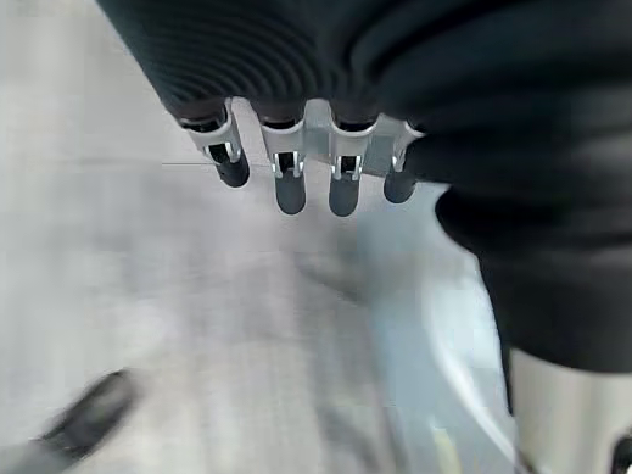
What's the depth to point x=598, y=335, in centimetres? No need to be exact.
6 cm from the camera.
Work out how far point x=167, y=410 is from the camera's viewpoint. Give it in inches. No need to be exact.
Somewhere near 19 in.
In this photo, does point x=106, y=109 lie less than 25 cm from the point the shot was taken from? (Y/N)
N
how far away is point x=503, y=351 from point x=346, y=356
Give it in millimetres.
543 mm or so.
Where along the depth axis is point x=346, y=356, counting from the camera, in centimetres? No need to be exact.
Point x=346, y=356 sits about 59 cm away.
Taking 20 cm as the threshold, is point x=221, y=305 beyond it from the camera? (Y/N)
Y
